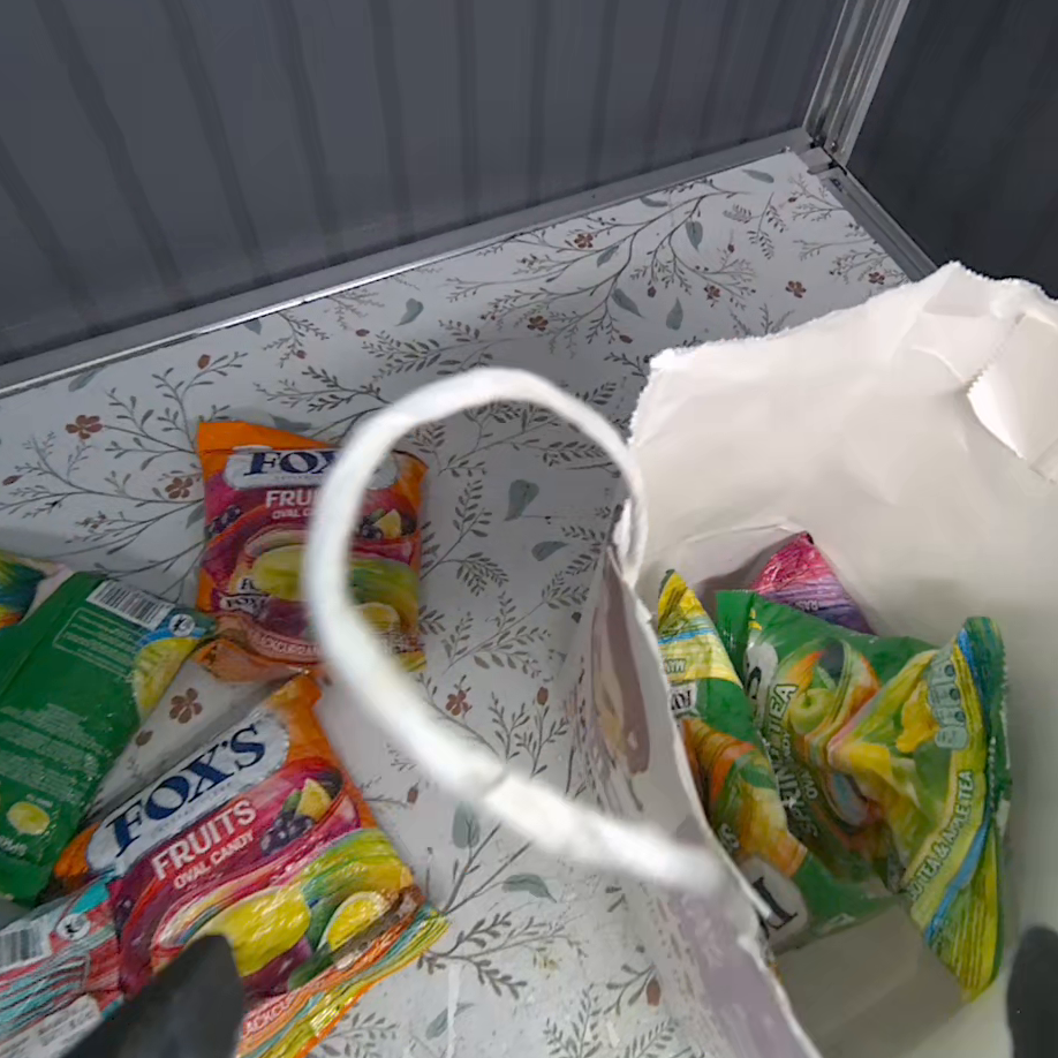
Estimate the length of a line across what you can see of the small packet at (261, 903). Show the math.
True size ≈ 13.2 cm
Edge pixels: (178, 768), (334, 1022)
Size in pixels = √((334 - 178)² + (1022 - 768)²) = 298 px
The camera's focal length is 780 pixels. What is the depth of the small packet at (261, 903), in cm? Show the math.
Depth = focal length × true size / size in pixels = 780 × 13.2 / 298 = 34.6 cm
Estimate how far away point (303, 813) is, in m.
0.370
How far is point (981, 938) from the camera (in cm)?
28.8
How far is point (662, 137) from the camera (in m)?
0.683
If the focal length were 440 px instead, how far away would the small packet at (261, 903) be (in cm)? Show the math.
Depth = focal length × true size / size in pixels = 440 × 13.2 / 298 = 19.5 cm
